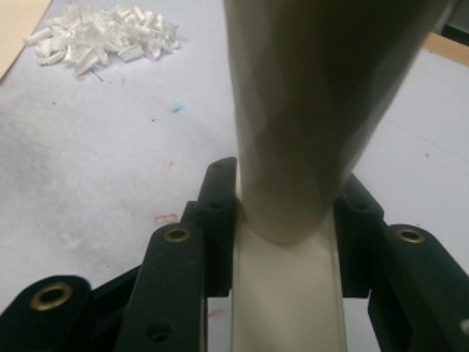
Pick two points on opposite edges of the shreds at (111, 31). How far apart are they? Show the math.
True size ≈ 12.2 cm
Opposite edges: (37, 48), (164, 20)
Apparent size = √((164 − 37)² + (48 − 20)²) = 130 px
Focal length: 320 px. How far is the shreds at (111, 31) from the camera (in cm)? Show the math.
Depth = focal length × true size ÷ apparent size = 320 × 12.2 ÷ 130 = 30.0 cm
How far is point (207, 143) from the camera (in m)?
0.247
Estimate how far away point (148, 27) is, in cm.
30.9
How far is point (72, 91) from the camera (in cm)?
26.9
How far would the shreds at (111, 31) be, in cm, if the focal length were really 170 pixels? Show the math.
Depth = focal length × true size ÷ apparent size = 170 × 12.2 ÷ 130 = 16.0 cm
